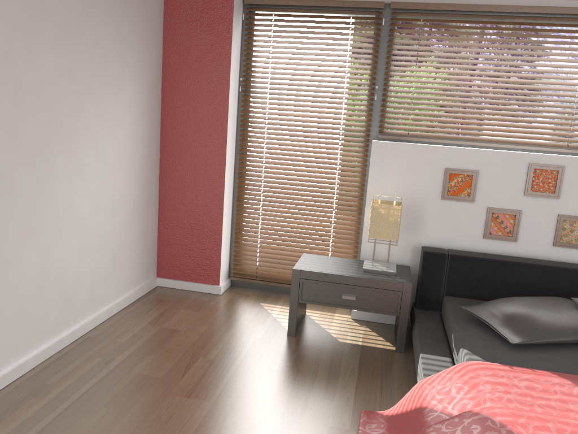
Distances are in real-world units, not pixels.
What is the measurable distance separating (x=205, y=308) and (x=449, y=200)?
1.75m

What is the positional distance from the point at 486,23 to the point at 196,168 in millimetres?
2150

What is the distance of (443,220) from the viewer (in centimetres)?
319

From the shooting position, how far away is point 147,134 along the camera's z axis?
3385 mm

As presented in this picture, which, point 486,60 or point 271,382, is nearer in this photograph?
point 271,382

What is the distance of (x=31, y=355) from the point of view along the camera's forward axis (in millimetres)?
2456

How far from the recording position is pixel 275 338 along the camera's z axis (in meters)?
3.01

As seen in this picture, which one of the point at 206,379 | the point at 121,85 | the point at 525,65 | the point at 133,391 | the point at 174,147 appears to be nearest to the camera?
the point at 133,391

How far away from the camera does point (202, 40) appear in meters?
3.41

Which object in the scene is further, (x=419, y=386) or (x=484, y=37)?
(x=484, y=37)

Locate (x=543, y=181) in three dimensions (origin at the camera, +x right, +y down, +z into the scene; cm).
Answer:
(154, -21, 304)

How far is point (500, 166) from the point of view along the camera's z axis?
3075 millimetres

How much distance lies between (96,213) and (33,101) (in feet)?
2.59

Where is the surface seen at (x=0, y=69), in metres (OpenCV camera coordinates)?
(-1.20, -0.61, 2.08)

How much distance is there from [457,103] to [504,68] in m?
0.35

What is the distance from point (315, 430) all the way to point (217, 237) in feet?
5.89

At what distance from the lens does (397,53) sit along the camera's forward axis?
10.9 feet

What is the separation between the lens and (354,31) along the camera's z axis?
343 centimetres

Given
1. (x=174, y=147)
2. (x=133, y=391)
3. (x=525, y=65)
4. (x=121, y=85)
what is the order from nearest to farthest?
(x=133, y=391)
(x=121, y=85)
(x=525, y=65)
(x=174, y=147)

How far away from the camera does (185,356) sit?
2695 mm

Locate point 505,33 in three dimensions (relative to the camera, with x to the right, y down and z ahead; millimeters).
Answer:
(1388, -1174, 3209)

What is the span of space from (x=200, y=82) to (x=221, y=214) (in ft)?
3.04
